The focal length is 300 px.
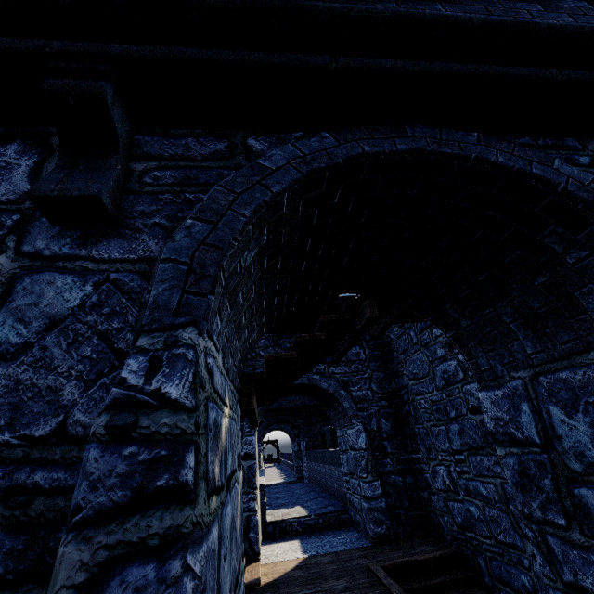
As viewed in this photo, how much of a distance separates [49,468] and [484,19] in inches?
138

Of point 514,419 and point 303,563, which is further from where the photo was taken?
point 303,563

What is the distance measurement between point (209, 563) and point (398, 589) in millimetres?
5887

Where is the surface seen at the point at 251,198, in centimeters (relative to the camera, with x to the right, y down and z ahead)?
(-26, -56, 170)

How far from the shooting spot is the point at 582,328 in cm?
234

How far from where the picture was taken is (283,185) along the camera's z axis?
69.7 inches

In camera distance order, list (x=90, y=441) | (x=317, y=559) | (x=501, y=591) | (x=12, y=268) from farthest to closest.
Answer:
1. (x=317, y=559)
2. (x=501, y=591)
3. (x=12, y=268)
4. (x=90, y=441)

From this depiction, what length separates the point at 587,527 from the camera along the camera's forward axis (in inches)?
94.5

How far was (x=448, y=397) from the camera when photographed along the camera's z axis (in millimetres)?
6691

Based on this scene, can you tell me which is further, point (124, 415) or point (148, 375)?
point (148, 375)

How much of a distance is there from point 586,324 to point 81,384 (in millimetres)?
3333

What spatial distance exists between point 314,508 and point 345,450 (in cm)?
285

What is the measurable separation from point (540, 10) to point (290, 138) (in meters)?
2.34

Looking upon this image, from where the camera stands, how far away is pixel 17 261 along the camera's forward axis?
4.83ft

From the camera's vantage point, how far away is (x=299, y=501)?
11961mm

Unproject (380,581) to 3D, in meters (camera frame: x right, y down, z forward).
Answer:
(1.55, 5.23, 5.46)

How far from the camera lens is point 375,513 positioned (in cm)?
762

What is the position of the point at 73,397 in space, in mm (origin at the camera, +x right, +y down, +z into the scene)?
(-914, 412, 1216)

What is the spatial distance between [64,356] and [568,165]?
3304 mm

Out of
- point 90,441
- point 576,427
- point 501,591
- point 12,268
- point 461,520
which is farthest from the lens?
point 461,520

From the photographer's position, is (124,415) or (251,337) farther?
(251,337)

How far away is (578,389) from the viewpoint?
241 centimetres

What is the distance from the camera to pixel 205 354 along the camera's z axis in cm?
137
